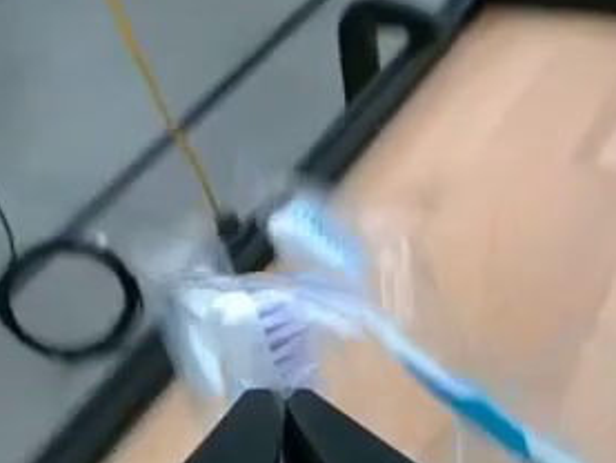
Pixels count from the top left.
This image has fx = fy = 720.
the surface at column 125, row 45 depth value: 2.51 metres
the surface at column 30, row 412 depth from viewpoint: 1.37 metres
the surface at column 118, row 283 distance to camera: 1.58 metres
